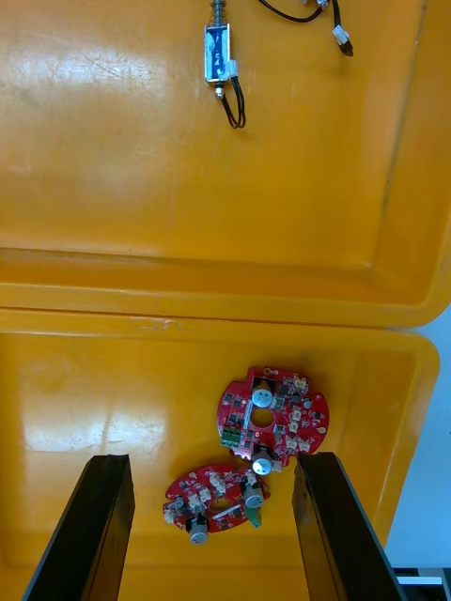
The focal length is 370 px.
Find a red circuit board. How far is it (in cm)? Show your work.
Location: (300, 418)
Endpoints: (222, 397), (324, 436)
Span in the image = sqrt((324 - 222)**2 + (436 - 397)**2) = 109 px
True span ~ 9.0 cm
Depth = focal length * true span / span in the image = 370 * 9.0 / 109 = 30.6 cm
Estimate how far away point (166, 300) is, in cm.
21.2
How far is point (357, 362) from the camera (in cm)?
30.1
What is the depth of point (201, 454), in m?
0.32
